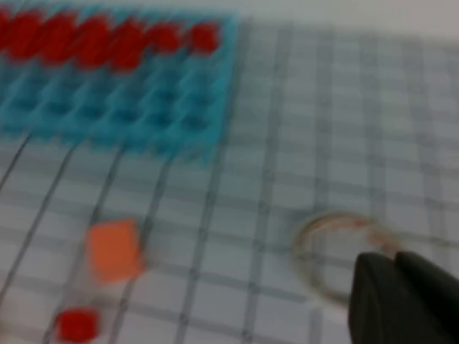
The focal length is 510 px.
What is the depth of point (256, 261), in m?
0.408
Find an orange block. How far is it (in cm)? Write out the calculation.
Location: (115, 254)
Edges: (108, 222), (119, 279)
Size in the image = √((119 − 108)² + (279 − 222)²) = 58 px
Real size ≈ 4.6 cm
Depth = focal length × real size ÷ size in the image = 510 × 4.6 ÷ 58 = 40.4 cm
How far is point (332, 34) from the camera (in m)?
0.594
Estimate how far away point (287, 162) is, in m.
0.475
